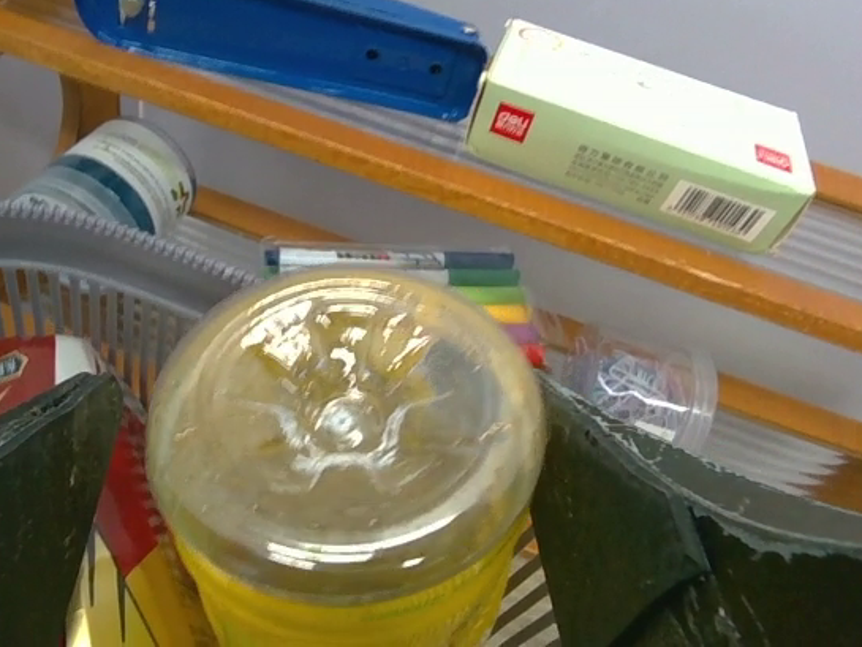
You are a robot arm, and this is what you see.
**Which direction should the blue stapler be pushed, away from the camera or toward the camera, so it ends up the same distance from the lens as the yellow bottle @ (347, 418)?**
Toward the camera

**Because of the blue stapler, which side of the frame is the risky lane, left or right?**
Left

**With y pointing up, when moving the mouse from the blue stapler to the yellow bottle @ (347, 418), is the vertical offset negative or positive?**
Negative

